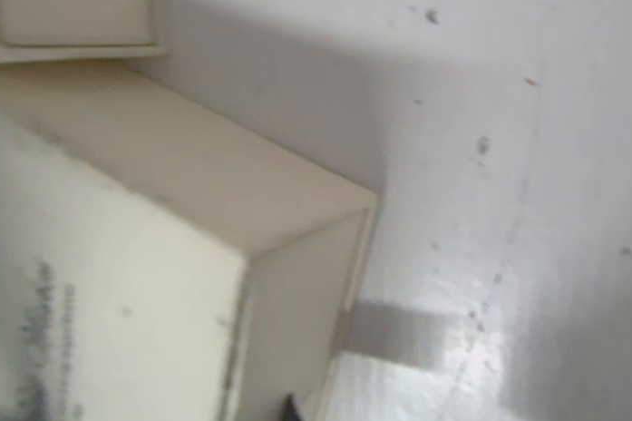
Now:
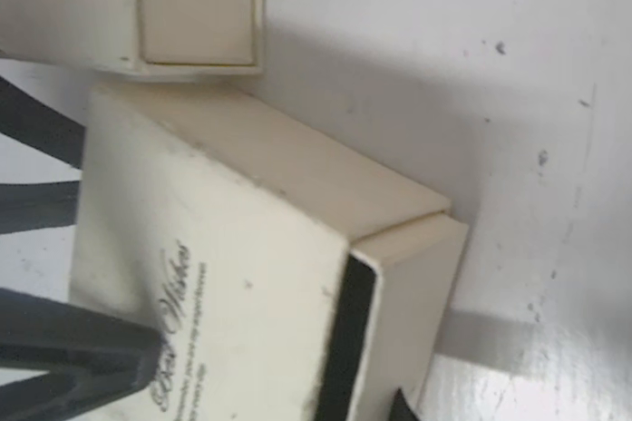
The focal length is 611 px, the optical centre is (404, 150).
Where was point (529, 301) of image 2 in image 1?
[470, 308]
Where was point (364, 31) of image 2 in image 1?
out of view
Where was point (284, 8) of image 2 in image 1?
out of view
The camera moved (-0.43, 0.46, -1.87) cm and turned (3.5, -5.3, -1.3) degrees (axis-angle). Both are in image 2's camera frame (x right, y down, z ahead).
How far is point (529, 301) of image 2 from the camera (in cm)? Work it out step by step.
Same point in image 1: (470, 308)
Lens distortion: small, but non-square pixels can throw off triangulation
Depth ≈ 12.3 cm
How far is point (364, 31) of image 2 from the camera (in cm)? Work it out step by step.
Same point in image 1: out of view, so can't triangulate
Depth ≈ 13.6 cm
